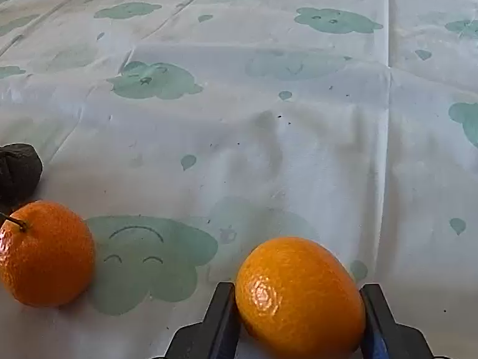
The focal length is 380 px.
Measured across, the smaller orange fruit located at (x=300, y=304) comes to 0.039m.
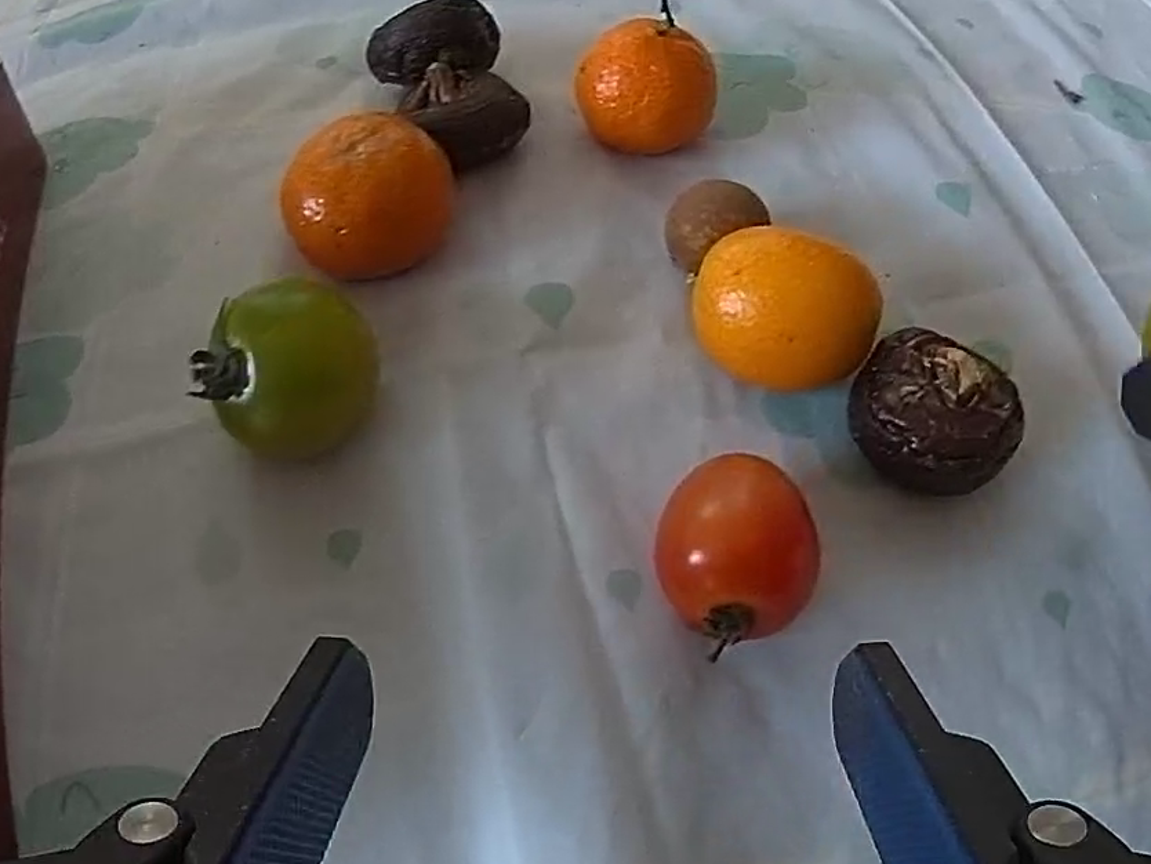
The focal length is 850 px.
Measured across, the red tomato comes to 0.029m.
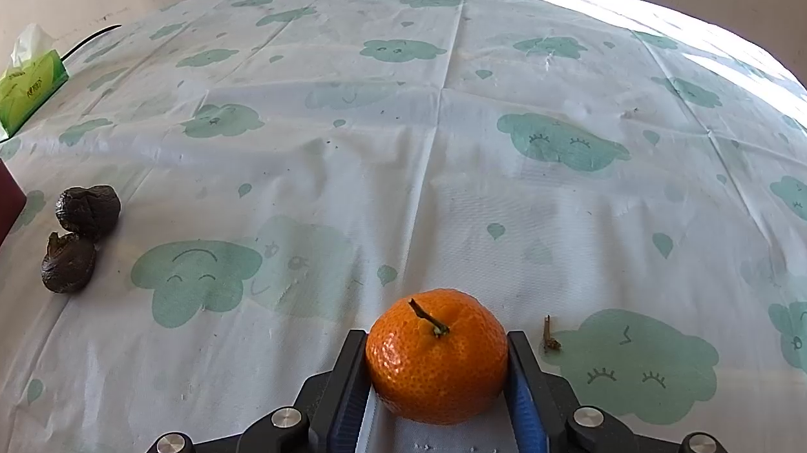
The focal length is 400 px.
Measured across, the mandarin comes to 0.038m.
